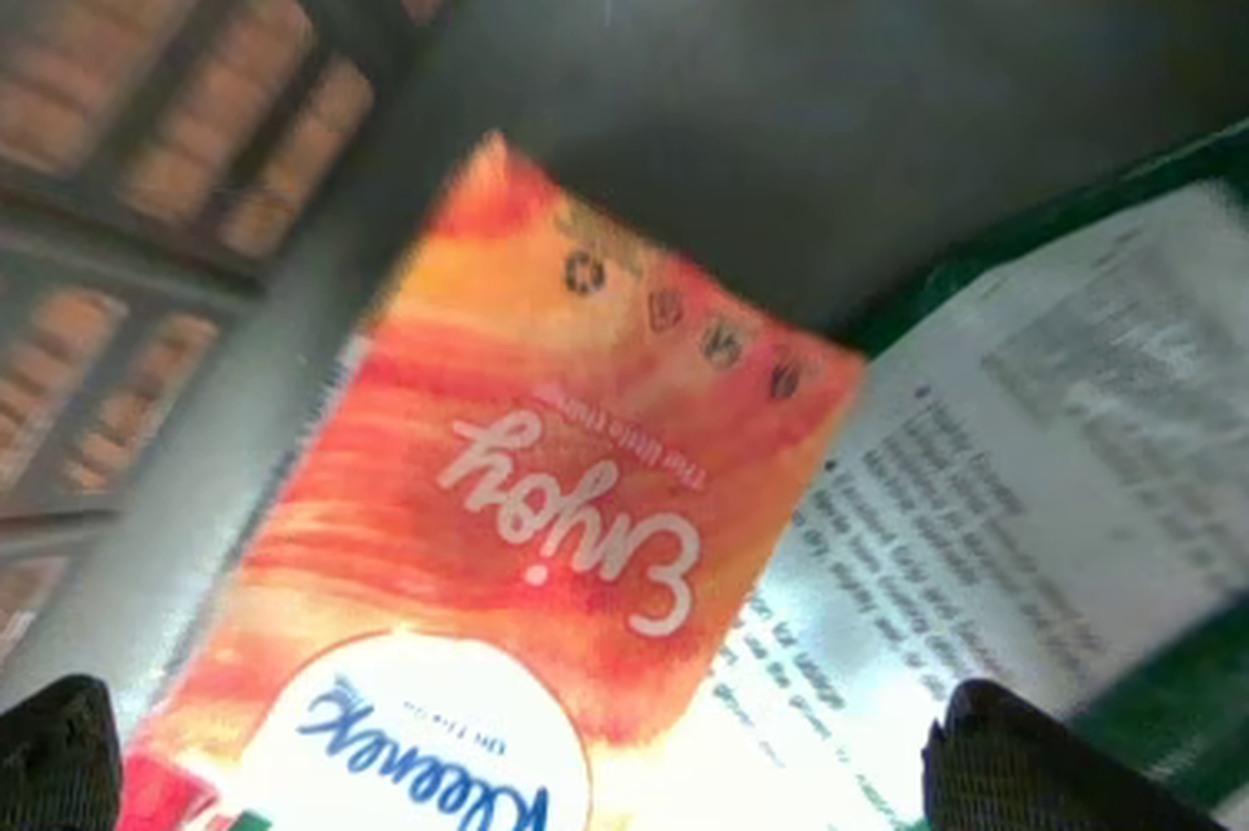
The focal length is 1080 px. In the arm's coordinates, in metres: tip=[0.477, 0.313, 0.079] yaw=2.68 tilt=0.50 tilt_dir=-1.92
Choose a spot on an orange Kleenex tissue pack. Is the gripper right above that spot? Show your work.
Orange Kleenex tissue pack: pixel (558, 557)
Going straight down, the gripper lands at: (517, 677)
Offset right in the picture ~ 0.005 m
Offset up in the picture ~ 0.013 m
Picture right, in the arm's axes = (cos(yaw), sin(yaw)) = (cos(2.68), sin(2.68)) = (-0.895, 0.445)
Picture up, in the arm's axes = (-sin(yaw), cos(yaw)) = (-0.445, -0.895)
Move = offset right * picture right + offset up * picture up = 0.005 * (-0.895, 0.445) + 0.013 * (-0.445, -0.895) = (-0.010, -0.009) m
Goal = tip + move = (0.477, 0.313) + (-0.010, -0.009) = (0.467, 0.304) m
Length of the move = sqrt((-0.010)**2 + (-0.009)**2) = 0.013 m
Lined up (within 0.02 m)? 0.013 < 0.02, so yes
